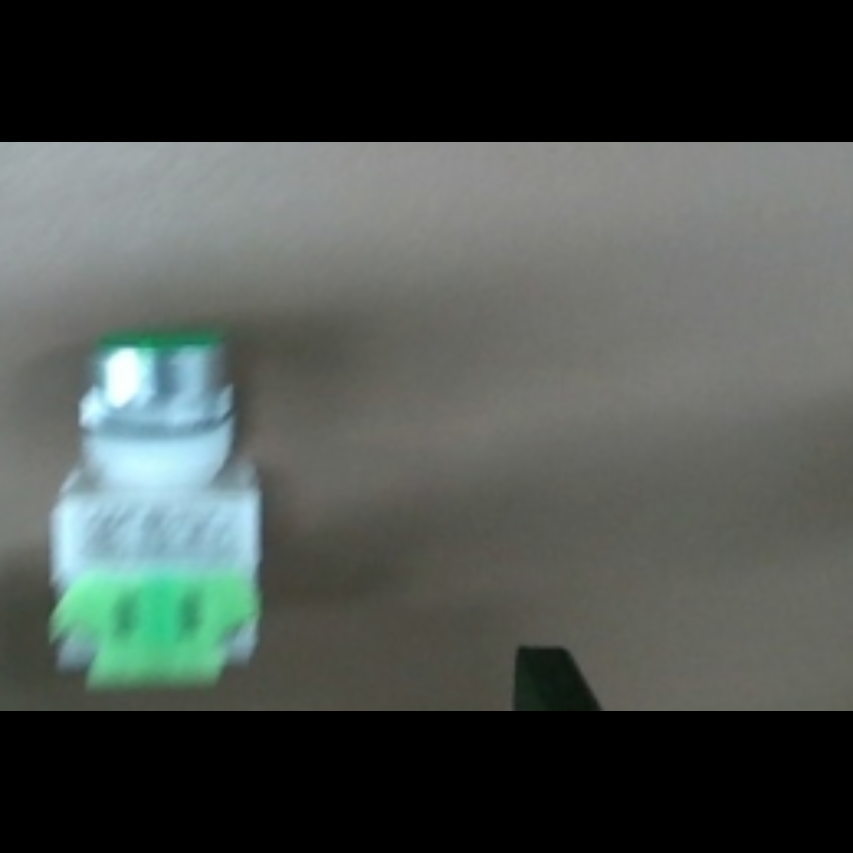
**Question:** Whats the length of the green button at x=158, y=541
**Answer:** 2.4 inches

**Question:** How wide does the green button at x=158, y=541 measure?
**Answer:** 1.4 inches

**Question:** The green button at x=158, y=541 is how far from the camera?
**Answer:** 7.2 inches

